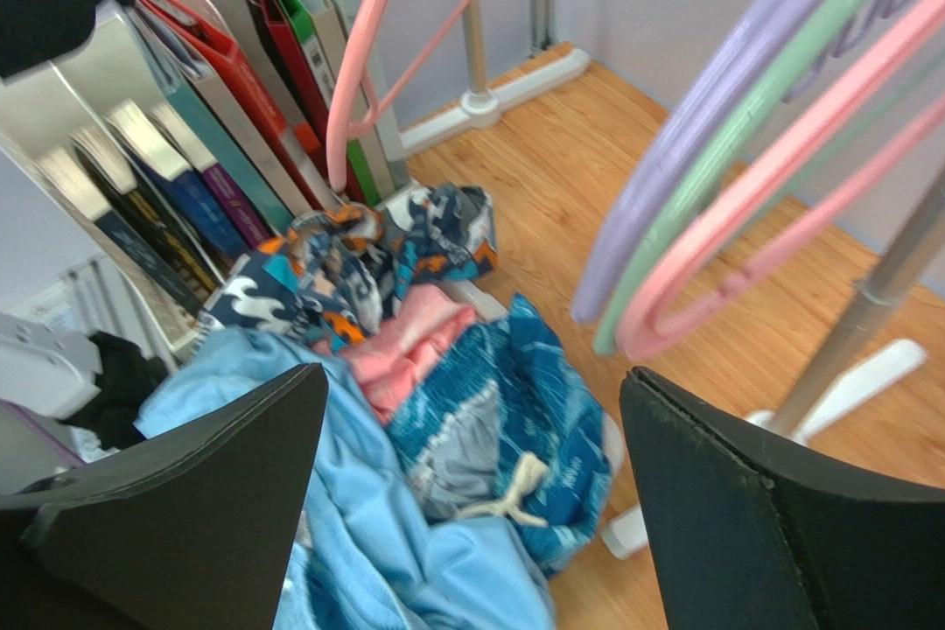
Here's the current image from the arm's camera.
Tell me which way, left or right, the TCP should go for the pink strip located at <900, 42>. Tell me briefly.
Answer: Right, I think.
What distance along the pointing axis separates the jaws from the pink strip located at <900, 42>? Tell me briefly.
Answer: About 4.7 in along the axis.
